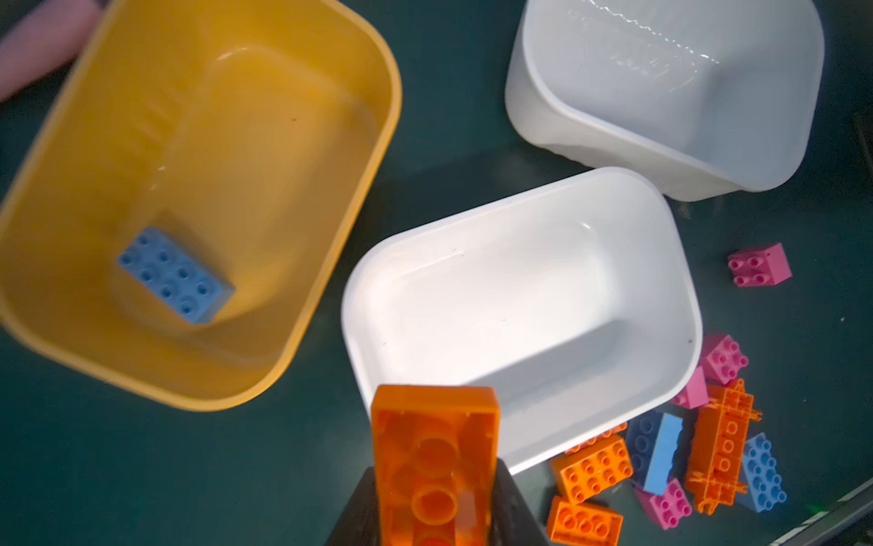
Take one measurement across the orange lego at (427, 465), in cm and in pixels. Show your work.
Physical size: about 2.9 cm
Edges: (375, 465), (496, 465)
Apparent size = 496 - 375 = 121 px
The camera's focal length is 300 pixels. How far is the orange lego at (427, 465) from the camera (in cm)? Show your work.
Distance = focal length * physical size / apparent size = 300 * 2.9 / 121 = 7.2 cm
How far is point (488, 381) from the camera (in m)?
0.266
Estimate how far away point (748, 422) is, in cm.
31.0
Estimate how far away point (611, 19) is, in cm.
28.5
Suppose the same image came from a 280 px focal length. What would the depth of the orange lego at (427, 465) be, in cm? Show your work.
Distance = focal length * physical size / apparent size = 280 * 2.9 / 121 = 6.7 cm
